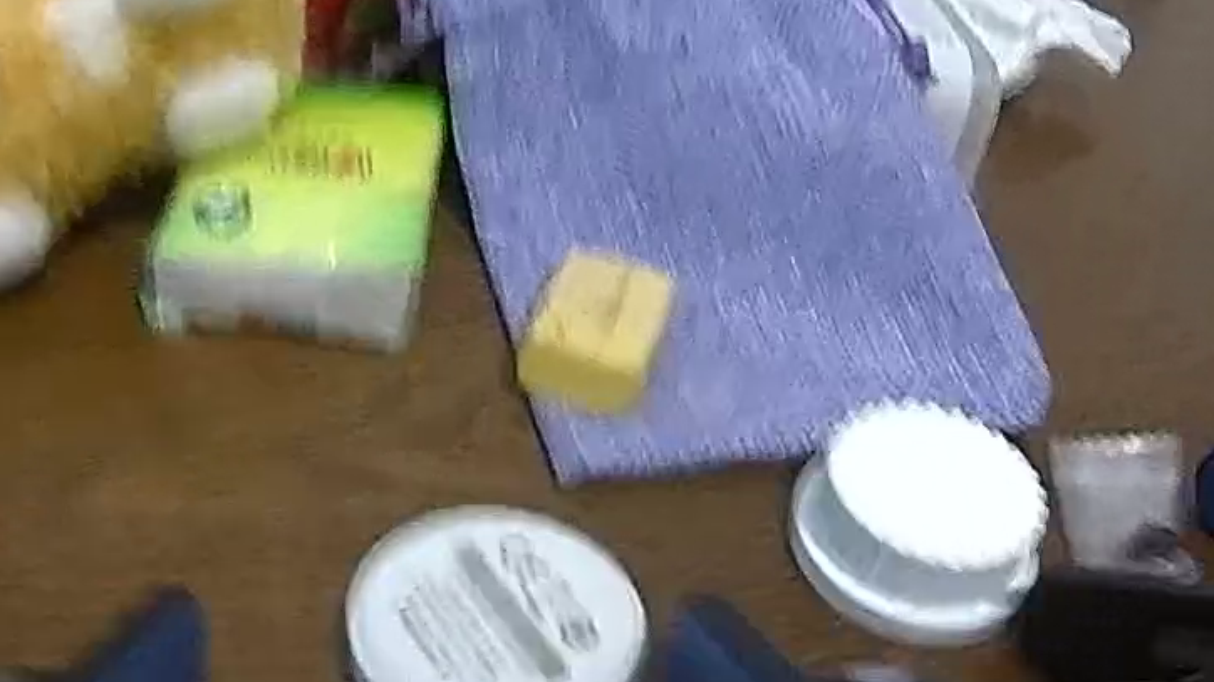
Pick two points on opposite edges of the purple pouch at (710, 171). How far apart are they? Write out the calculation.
Real span ≈ 9.5 cm
Opposite edges: (478, 236), (922, 113)
Span in the image = √((922 − 478)² + (236 − 113)²) = 461 px
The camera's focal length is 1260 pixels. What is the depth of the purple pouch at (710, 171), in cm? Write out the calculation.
Distance from the camera = focal length × real span / span in the image = 1260 × 9.5 / 461 = 26.0 cm
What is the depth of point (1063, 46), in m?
0.330
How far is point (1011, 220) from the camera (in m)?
0.289
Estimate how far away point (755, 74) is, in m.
0.247
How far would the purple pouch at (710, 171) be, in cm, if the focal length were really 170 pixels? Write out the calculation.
Distance from the camera = focal length × real span / span in the image = 170 × 9.5 / 461 = 3.5 cm
